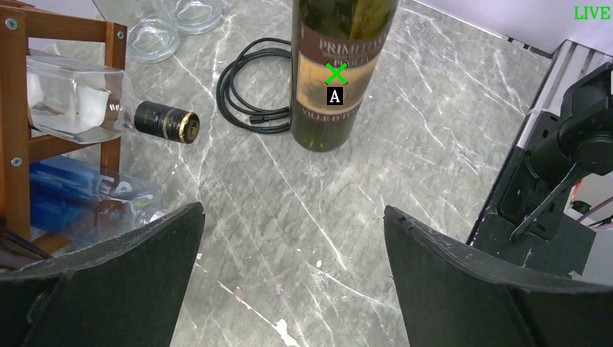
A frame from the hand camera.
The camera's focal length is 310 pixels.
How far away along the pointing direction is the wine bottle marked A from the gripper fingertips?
Approx. 13.4cm

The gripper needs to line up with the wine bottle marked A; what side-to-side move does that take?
Right: 2.9cm

